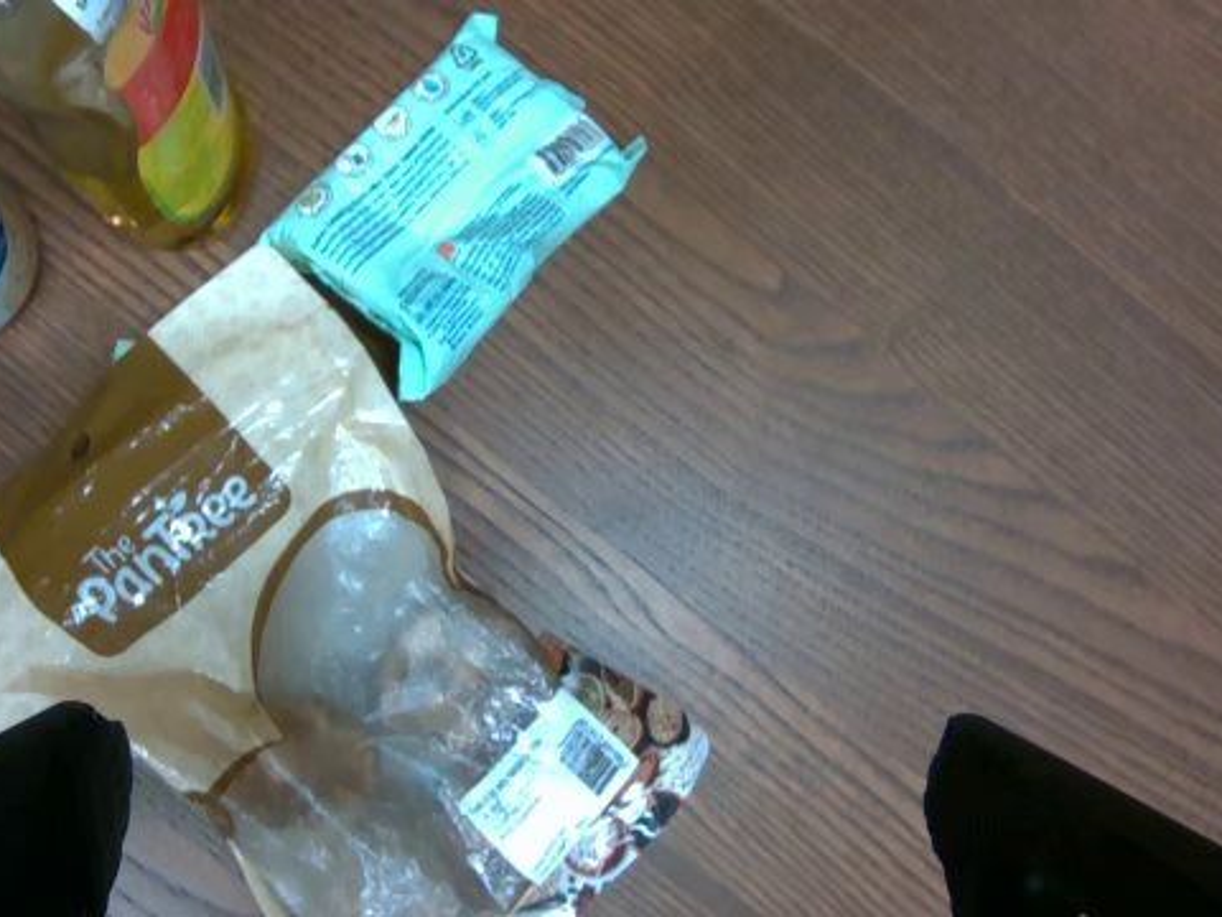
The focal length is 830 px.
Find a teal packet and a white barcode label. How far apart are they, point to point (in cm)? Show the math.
Teal packet: at (426, 227), depth ≈ 27.0 cm
White barcode label: at (579, 143), depth ≈ 28.5 cm
Gap in the image plane ≈ 6.1 cm
Depth gap = 28.5 - 27.0 = 1.5 cm
Total distance = √(gap in the image plane² + depth gap²) = √(6.1² + 1.5²) = 6.3 cm
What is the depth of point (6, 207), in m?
0.25
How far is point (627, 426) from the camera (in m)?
0.30
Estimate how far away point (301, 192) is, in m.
0.29
